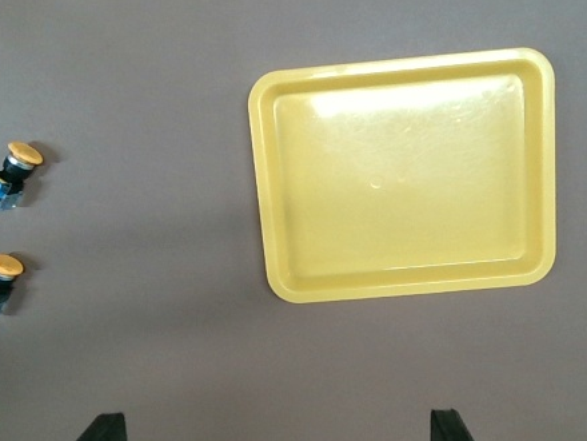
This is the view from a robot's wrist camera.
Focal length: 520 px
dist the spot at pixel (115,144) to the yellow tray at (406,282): 37.8cm.
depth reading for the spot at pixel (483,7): 55.9cm.
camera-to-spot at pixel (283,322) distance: 63.7cm.
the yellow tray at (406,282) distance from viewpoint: 59.6cm.
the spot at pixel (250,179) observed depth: 61.1cm.
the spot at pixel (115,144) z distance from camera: 61.8cm.
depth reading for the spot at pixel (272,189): 59.7cm.
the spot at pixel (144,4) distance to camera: 58.8cm.
